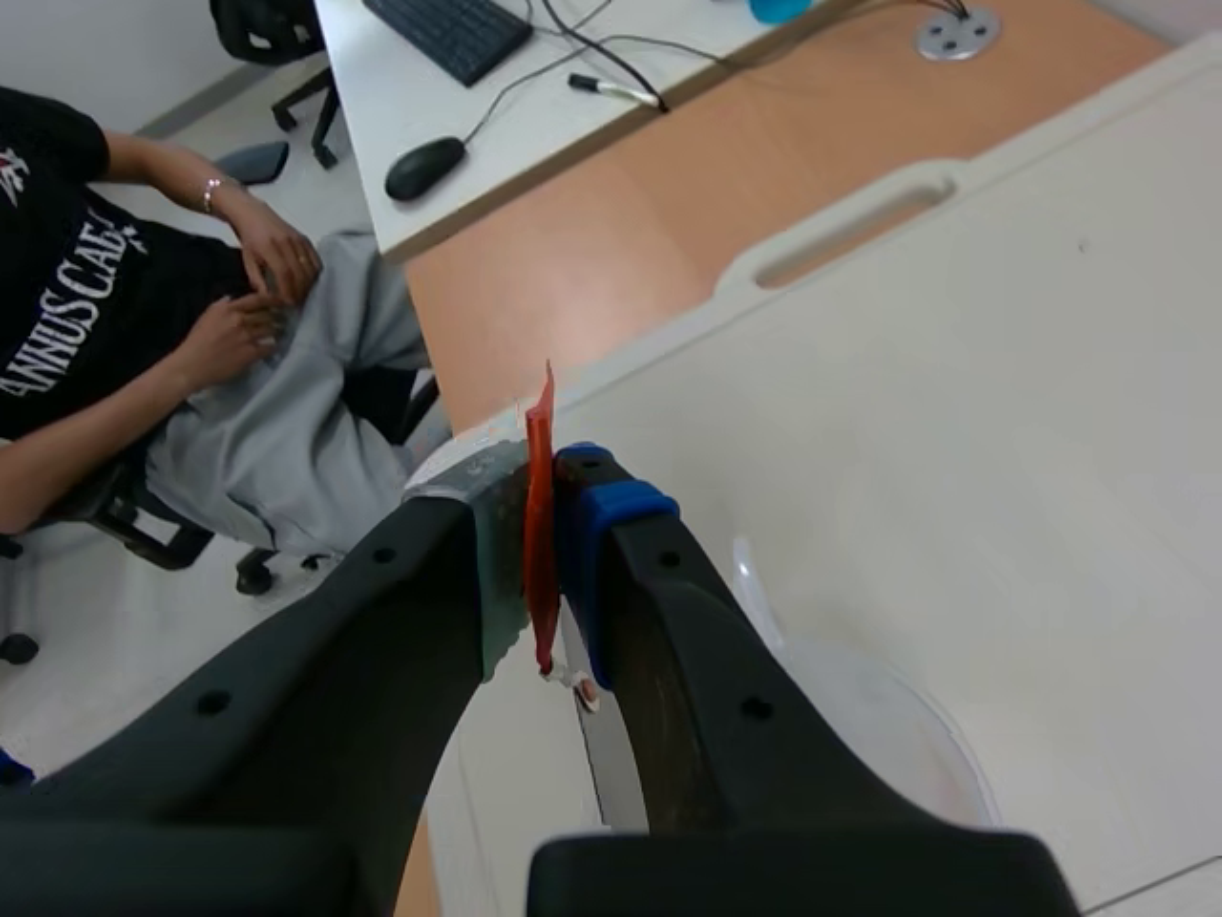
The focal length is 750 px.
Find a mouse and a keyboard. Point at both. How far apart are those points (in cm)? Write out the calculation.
Mouse: at (422, 167), depth: about 85.8 cm
Keyboard: at (464, 37), depth: about 99.0 cm
Gap in the image plane: about 22.8 cm
Depth gap = 99.0 - 85.8 = 13.2 cm
Straight-line distance = sqrt(gap in the image plane^2 + depth gap^2) = sqrt(22.8^2 + 13.2^2) = 26.3 cm
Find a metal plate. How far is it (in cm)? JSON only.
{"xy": [948, 37], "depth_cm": 71.7}
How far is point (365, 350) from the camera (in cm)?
110.6
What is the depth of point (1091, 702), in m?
0.234
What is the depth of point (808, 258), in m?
0.367
